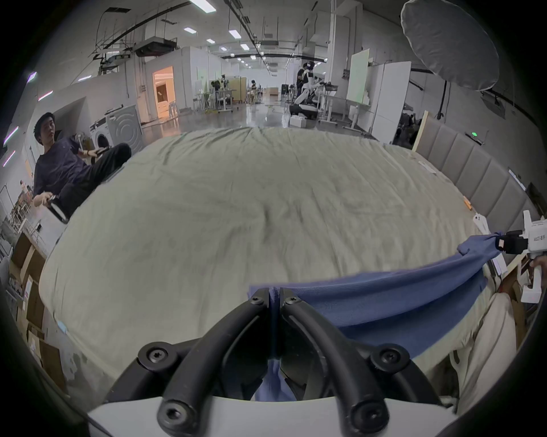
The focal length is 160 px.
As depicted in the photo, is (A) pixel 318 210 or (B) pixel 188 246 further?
(A) pixel 318 210

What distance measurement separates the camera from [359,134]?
299.3cm

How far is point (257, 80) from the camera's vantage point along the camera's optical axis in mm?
5107

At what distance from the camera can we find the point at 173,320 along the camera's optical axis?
0.570 feet

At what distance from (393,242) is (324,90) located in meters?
4.36

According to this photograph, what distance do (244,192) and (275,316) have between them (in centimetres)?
33.4

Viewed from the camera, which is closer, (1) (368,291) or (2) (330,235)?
(1) (368,291)

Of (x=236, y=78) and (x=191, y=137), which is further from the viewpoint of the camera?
(x=236, y=78)

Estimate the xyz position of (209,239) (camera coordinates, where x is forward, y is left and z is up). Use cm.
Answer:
(28.4, 11.9, -3.8)

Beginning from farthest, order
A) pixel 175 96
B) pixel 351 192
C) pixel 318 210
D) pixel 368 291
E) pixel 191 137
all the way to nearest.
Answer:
pixel 175 96
pixel 191 137
pixel 351 192
pixel 318 210
pixel 368 291

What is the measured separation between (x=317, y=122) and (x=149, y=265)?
13.378ft

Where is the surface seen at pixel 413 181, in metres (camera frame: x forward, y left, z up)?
(0.522, -0.610, 0.162)

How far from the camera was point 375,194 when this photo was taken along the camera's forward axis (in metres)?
0.42

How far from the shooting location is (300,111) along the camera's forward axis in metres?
3.23

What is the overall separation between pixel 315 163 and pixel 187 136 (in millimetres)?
758

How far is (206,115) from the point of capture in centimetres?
417.3

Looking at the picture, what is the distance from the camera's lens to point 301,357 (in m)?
0.06

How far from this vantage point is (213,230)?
0.984 ft

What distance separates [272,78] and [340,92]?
9.716ft

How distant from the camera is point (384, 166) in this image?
0.59 meters

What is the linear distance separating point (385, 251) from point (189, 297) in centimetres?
36.6

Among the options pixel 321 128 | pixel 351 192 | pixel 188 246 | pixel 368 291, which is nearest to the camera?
pixel 368 291

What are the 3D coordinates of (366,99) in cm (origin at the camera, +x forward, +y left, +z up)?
(258.1, -206.2, 266.9)
